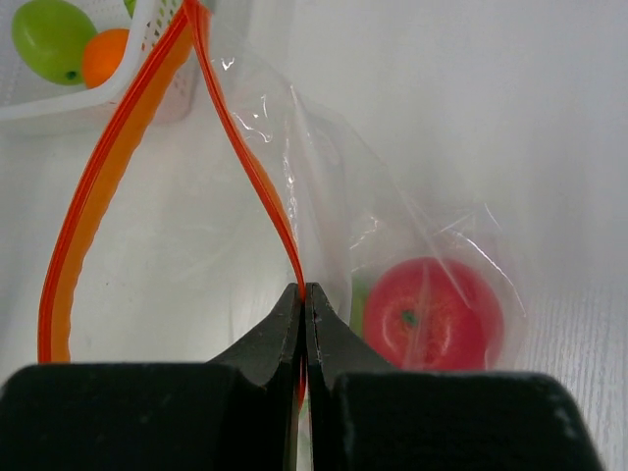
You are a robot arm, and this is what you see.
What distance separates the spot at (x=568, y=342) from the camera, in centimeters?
Roughly 22.9 centimeters
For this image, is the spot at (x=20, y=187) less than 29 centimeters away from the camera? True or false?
False
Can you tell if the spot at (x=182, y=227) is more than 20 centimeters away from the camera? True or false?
True
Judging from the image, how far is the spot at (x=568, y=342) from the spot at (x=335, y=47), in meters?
Roughly 0.287 meters
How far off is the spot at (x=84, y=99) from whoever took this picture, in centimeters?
Roughly 29.2 centimeters
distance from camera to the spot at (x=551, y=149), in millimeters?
Roughly 253 millimeters
